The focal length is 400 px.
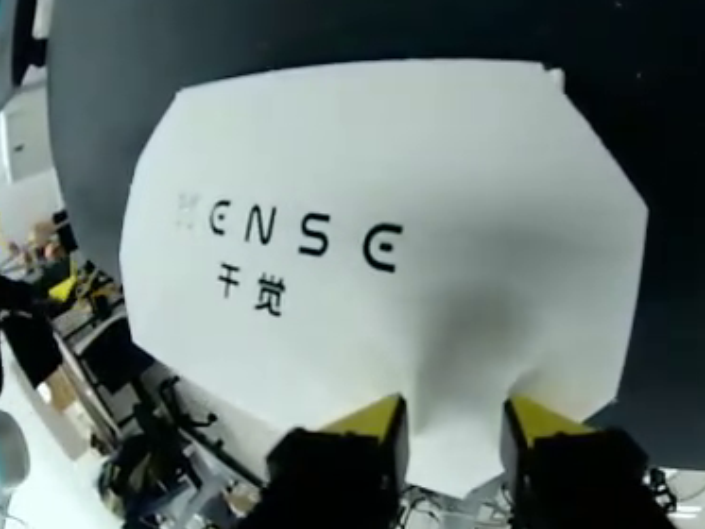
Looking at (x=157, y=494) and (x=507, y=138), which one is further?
(x=157, y=494)

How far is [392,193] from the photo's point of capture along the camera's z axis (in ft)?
0.426

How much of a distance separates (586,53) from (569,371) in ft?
0.403

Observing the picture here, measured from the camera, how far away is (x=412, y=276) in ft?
0.416

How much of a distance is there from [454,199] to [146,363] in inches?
124.18

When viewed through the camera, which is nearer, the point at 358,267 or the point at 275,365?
the point at 358,267

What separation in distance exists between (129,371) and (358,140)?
303.4cm

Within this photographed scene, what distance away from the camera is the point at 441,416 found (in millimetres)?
128

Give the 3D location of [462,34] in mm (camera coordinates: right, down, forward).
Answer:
(42, -99, 145)

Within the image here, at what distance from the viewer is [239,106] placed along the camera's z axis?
0.566ft

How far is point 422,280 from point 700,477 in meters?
1.615

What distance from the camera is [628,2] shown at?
101 millimetres

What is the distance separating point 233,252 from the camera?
6.50 inches

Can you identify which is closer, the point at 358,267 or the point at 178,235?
the point at 358,267

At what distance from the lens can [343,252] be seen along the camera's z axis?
138 mm

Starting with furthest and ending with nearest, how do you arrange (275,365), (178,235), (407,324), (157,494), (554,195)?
(157,494) > (178,235) > (275,365) > (407,324) > (554,195)

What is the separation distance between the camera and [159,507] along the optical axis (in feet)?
7.433

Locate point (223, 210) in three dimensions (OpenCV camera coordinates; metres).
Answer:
(-0.058, -0.023, 0.170)

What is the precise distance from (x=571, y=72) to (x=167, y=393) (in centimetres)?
333.1

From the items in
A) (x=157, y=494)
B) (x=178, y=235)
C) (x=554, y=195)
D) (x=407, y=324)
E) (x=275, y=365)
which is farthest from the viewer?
(x=157, y=494)

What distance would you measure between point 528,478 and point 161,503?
10.440 feet

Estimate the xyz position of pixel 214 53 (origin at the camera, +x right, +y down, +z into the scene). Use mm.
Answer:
(-100, -135, 227)

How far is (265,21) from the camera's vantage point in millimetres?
196
